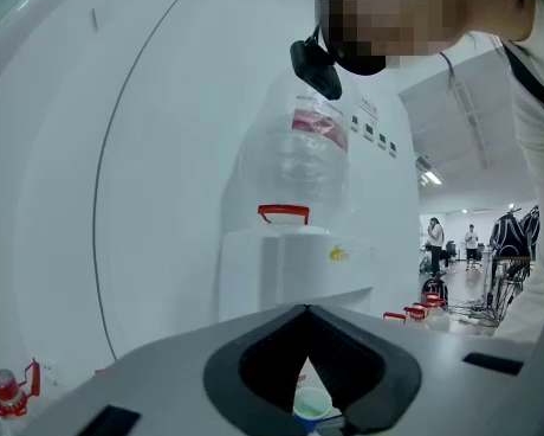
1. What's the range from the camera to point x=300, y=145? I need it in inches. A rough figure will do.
Roughly 15 inches from the viewpoint.
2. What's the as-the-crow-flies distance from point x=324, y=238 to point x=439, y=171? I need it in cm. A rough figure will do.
Straight line: 664 centimeters.
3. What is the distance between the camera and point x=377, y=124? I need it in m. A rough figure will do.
Approximately 0.88 meters.
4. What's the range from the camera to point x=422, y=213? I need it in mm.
Estimated at 4991 millimeters.
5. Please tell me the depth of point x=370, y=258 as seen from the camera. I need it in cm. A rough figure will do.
About 35 centimeters.
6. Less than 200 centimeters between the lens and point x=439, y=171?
no
